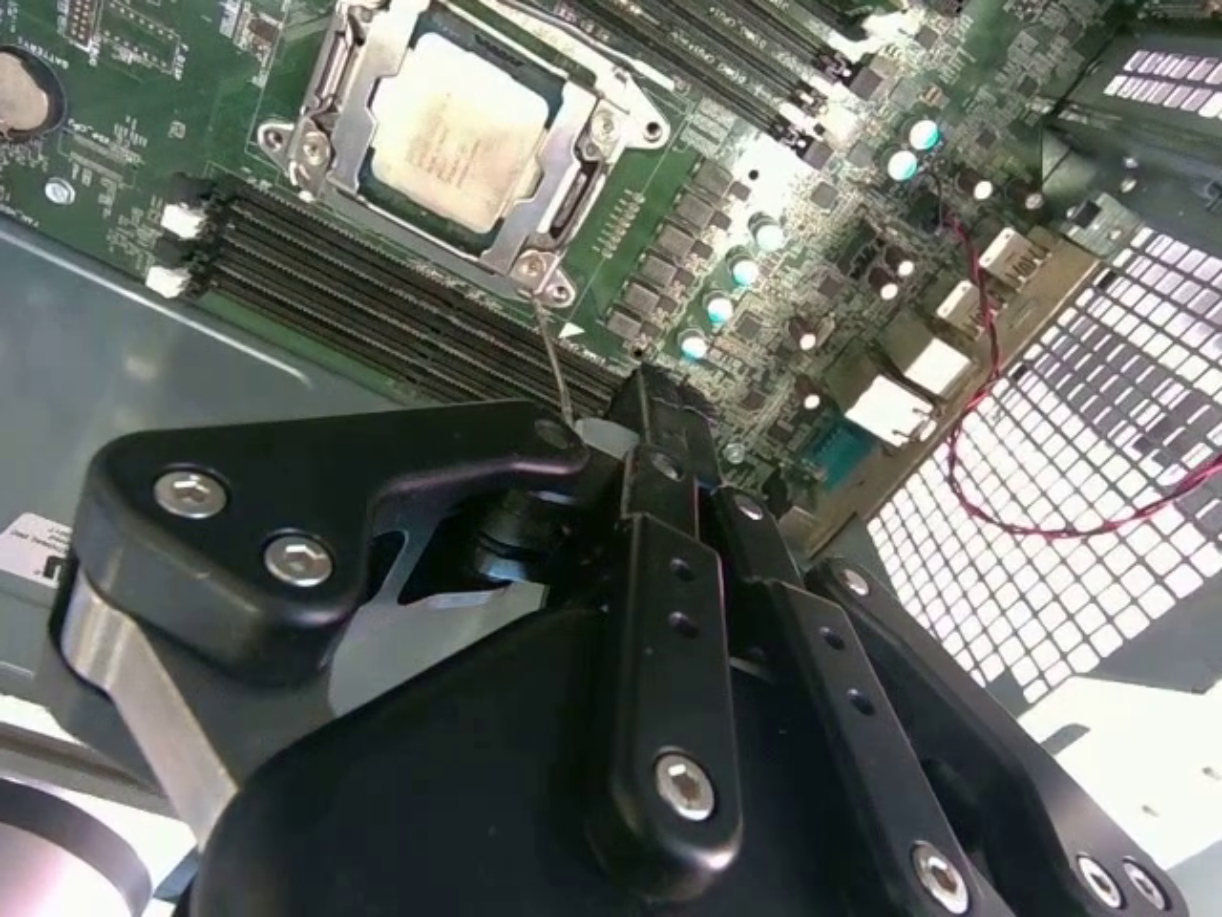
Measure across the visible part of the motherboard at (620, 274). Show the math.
Real span ≈ 28.4 cm
Endpoints: (128, 274), (1089, 274)
Apparent span = 1089 - 128 = 961 px
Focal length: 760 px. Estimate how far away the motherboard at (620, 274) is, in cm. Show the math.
Distance = focal length · real span / apparent span = 760 · 28.4 / 961 = 22.5 cm
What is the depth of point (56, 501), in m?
0.169
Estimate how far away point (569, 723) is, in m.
0.072
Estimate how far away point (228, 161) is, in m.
0.220
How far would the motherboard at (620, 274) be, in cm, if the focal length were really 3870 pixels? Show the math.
Distance = focal length · real span / apparent span = 3870 · 28.4 / 961 = 114.4 cm
